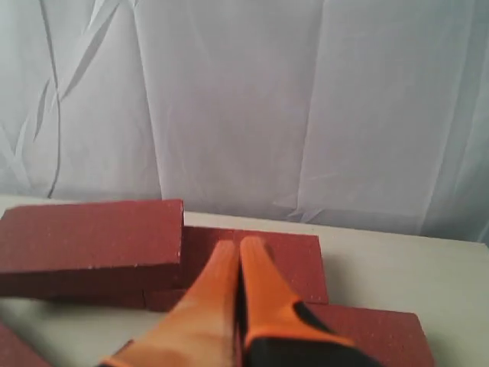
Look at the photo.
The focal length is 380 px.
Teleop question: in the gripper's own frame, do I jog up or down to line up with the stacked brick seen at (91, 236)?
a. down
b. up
a
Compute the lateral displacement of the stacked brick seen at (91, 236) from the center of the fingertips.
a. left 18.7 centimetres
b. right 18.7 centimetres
a
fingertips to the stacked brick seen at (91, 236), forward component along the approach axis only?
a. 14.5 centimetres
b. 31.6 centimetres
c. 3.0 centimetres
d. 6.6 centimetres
b
